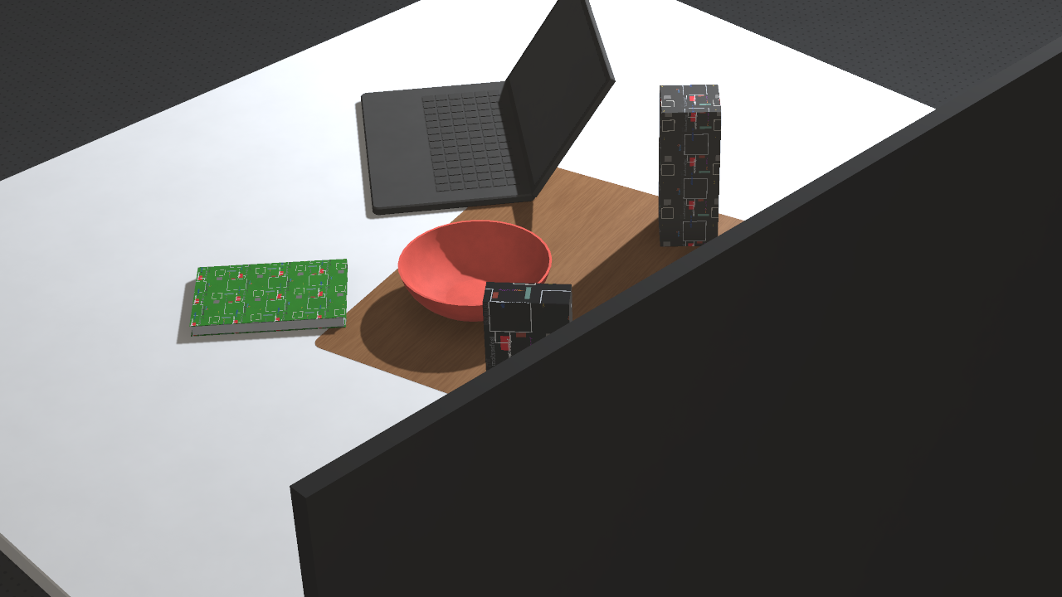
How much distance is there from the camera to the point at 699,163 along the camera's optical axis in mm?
2410

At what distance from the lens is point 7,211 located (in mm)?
2600

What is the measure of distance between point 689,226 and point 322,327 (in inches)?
19.05

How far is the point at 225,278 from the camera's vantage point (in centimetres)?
242.6

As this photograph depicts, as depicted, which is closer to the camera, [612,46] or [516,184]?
[516,184]

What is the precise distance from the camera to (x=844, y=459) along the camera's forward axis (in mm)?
2016

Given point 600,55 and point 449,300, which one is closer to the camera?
point 449,300

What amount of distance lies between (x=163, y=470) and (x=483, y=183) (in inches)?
26.08

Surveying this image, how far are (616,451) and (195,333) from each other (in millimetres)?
806

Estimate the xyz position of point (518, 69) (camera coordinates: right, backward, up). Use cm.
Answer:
(-1.7, -279.9, 33.0)

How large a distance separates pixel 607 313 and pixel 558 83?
105.6 centimetres

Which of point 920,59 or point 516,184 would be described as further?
point 920,59

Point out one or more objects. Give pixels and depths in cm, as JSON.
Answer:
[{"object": "book", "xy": [270, 298], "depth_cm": 238.7}, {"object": "laptop", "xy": [489, 123], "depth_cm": 272.8}]

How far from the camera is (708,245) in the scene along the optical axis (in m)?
1.71

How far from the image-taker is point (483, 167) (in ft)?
8.63

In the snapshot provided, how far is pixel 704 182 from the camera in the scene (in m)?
2.42

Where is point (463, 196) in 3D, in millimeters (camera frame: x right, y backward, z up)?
(-90, -2575, 136)

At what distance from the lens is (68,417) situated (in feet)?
7.31
